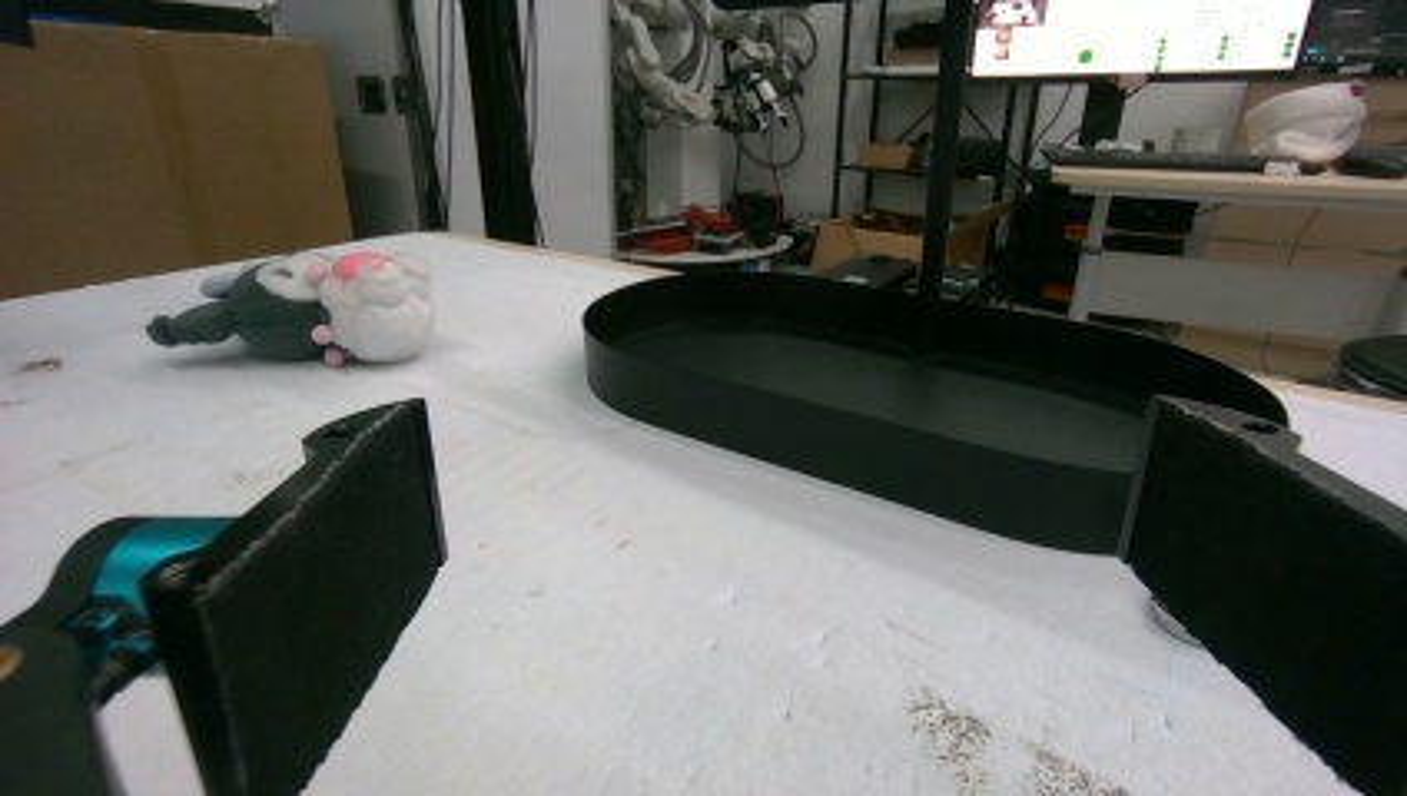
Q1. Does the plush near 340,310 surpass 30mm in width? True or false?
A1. true

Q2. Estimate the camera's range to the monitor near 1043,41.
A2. 1502mm

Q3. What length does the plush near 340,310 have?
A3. 118mm

